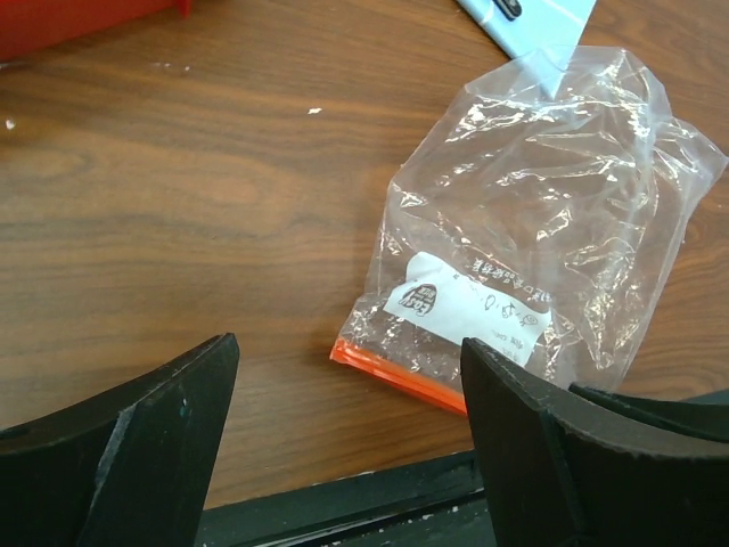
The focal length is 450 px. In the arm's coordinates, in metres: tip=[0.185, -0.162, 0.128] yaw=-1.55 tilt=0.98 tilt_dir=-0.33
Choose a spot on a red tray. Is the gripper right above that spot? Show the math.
Red tray: pixel (31, 23)
Spot straight below the gripper: (258, 330)
Error right in the picture ~ -0.102 m
Error up in the picture ~ 0.124 m
Picture right, in the arm's axes = (cos(yaw), sin(yaw)) = (cos(-1.55), sin(-1.55)) = (0.021, -1.000)
Picture up, in the arm's axes = (-sin(yaw), cos(yaw)) = (1.000, 0.021)
Move = error right * picture right + error up * picture up = -0.102 * (0.021, -1.000) + 0.124 * (1.000, 0.021) = (0.122, 0.105) m
New position = tip + move = (0.185, -0.162) + (0.122, 0.105) = (0.307, -0.057) m
Distance to move = sqrt(0.122**2 + 0.105**2) = 0.161 m
Lined up (within 0.02 m)? 0.161 >= 0.02, so no
